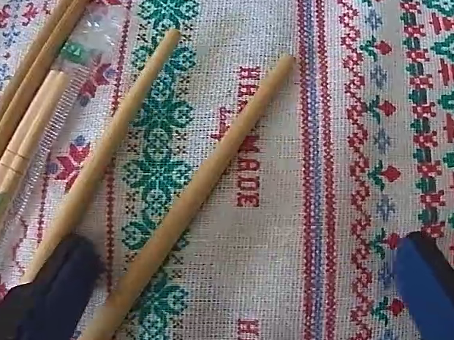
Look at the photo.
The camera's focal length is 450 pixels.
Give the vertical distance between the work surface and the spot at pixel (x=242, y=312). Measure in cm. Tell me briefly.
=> It's 0.0 cm up.
